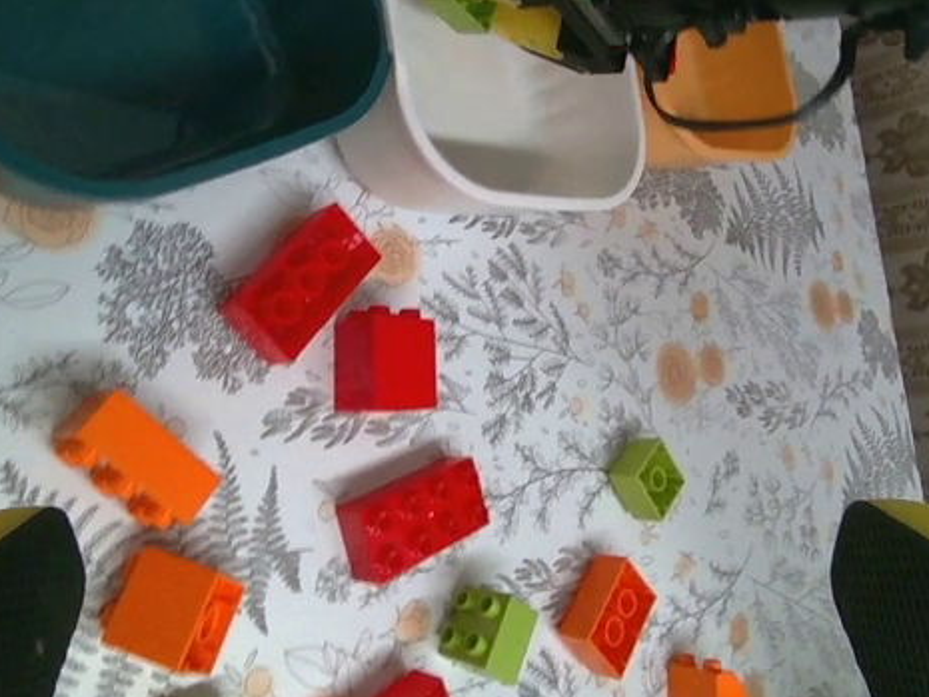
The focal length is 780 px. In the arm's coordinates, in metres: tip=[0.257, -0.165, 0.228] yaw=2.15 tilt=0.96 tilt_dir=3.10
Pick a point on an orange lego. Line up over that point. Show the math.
Orange lego: pixel (138, 464)
Spot straight below the gripper: (34, 505)
Offset right in the picture ≈ 0.023 m
Offset up in the picture ≈ 0.012 m
Picture right, in the arm's axes = (cos(yaw), sin(yaw)) = (cos(2.15), sin(2.15)) = (-0.547, 0.837)
Picture up, in the arm's axes = (-sin(yaw), cos(yaw)) = (-0.837, -0.547)
Move = offset right × picture right + offset up × picture up = 0.023 × (-0.547, 0.837) + 0.012 × (-0.837, -0.547) = (-0.023, 0.013) m
Target = tip + move = (0.257, -0.165) + (-0.023, 0.013) = (0.234, -0.152) m
Length of the move = √((-0.023)² + 0.013²) = 0.026 m
Already lined up (within 0.02 m)? 0.026 ≥ 0.02, so no
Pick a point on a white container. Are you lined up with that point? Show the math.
White container: pixel (480, 124)
Spot straight below the gripper: (34, 505)
Offset right in the picture ≈ 0.194 m
Offset up in the picture ≈ 0.187 m
Picture right, in the arm's axes = (cos(yaw), sin(yaw)) = (cos(2.15), sin(2.15)) = (-0.547, 0.837)
Picture up, in the arm's axes = (-sin(yaw), cos(yaw)) = (-0.837, -0.547)
Move = offset right × picture right + offset up × picture up = 0.194 × (-0.547, 0.837) + 0.187 × (-0.837, -0.547) = (-0.263, 0.060) m
Target = tip + move = (0.257, -0.165) + (-0.263, 0.060) = (-0.006, -0.105) m
Length of the move = √((-0.263)² + 0.060²) = 0.270 m
Lined up (within 0.02 m)? 0.270 ≥ 0.02, so no
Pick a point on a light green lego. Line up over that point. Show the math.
Light green lego: pixel (488, 628)
Spot straight below the gripper: (34, 505)
Offset right in the picture ≈ 0.177 m
Offset up in the picture ≈ -0.055 m
Picture right, in the arm's axes = (cos(yaw), sin(yaw)) = (cos(2.15), sin(2.15)) = (-0.547, 0.837)
Picture up, in the arm's axes = (-sin(yaw), cos(yaw)) = (-0.837, -0.547)
Move = offset right × picture right + offset up × picture up = 0.177 × (-0.547, 0.837) + (-0.055) × (-0.837, -0.547) = (-0.051, 0.178) m
Target = tip + move = (0.257, -0.165) + (-0.051, 0.178) = (0.206, 0.013) m
Length of the move = √((-0.051)² + 0.178²) = 0.185 m
Already lined up (within 0.02 m)? 0.185 ≥ 0.02, so no
